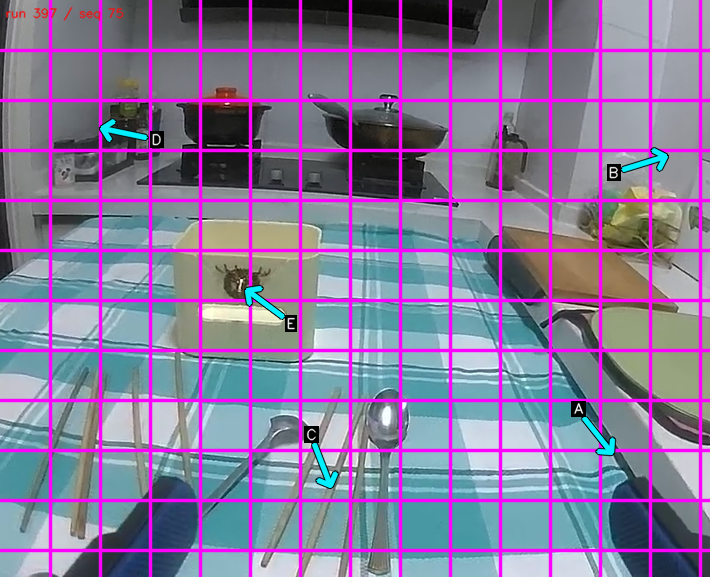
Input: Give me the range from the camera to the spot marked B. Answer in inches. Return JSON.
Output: {"value_in": 38.2}
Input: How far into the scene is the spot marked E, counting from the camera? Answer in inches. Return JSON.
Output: {"value_in": 20.5}
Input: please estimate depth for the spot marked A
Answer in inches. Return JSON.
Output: {"value_in": 17.2}
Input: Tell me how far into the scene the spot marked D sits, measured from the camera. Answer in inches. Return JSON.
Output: {"value_in": 50.9}
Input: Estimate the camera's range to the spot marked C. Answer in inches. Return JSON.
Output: {"value_in": 15.1}
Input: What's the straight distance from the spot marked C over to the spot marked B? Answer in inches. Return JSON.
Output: {"value_in": 41.4}
